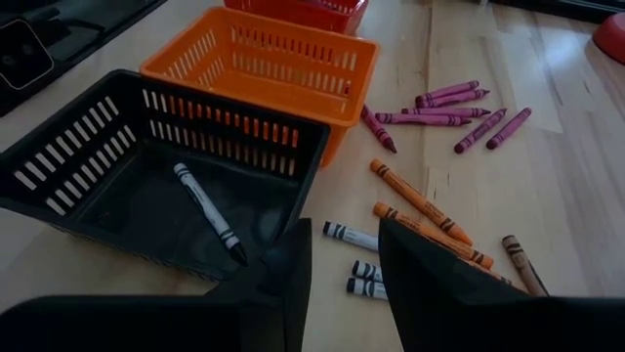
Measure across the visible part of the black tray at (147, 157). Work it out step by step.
Real size ≈ 15.4 cm
Edges: (37, 127), (300, 212)
Size in pixels = √((300 − 37)² + (212 − 127)²) = 276 px
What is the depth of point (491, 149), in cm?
28.1
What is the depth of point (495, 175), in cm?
26.2
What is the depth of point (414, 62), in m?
0.362
